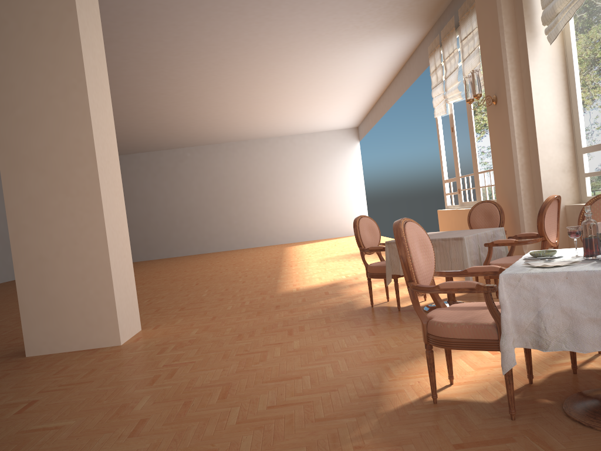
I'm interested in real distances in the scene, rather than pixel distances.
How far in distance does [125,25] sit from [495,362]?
6.81 meters

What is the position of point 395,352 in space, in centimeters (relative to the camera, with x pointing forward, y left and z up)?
(357, -65, -82)

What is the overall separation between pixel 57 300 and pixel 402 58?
338 inches

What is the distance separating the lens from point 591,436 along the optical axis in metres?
2.07

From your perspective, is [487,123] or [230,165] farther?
[230,165]

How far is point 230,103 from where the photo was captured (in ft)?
43.0

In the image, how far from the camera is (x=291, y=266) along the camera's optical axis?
1040 centimetres

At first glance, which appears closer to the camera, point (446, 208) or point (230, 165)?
point (446, 208)

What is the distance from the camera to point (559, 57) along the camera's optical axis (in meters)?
4.91

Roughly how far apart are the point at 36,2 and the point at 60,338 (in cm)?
311

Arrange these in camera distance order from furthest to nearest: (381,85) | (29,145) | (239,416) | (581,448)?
(381,85) → (29,145) → (239,416) → (581,448)

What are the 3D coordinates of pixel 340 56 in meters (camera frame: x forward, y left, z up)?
(10.23, -0.79, 3.44)

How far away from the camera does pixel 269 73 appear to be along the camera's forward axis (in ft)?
35.5

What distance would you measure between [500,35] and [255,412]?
14.2ft

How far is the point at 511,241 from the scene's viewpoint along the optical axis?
408cm

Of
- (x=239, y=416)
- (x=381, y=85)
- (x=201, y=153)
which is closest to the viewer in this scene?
(x=239, y=416)

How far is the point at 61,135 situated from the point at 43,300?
1547 mm

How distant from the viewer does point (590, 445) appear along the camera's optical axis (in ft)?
6.56

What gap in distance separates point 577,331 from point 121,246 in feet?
14.2

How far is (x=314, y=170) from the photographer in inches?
766

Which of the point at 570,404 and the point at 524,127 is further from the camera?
the point at 524,127

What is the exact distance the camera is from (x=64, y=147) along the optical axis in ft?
15.8

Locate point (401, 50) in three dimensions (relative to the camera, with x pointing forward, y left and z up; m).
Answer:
(10.29, -2.00, 3.59)
